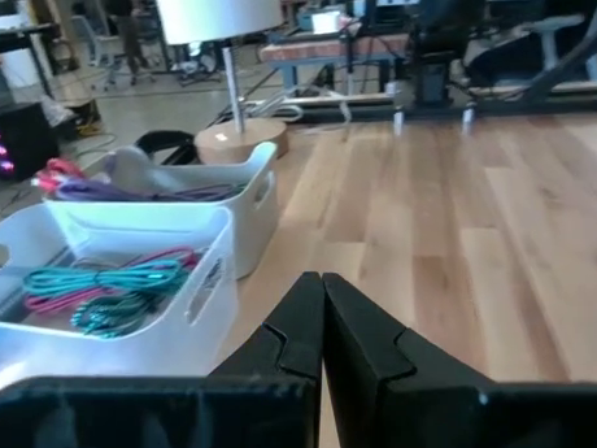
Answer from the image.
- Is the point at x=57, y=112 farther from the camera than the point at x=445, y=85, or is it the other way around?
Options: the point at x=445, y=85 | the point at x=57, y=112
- the point at x=57, y=112
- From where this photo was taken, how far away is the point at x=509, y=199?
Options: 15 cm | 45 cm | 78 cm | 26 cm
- 45 cm
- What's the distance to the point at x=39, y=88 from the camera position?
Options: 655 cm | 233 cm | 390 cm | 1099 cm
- 390 cm
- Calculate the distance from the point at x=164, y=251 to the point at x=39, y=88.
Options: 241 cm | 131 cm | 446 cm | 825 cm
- 446 cm
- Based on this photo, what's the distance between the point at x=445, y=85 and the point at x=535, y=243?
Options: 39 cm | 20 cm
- 39 cm
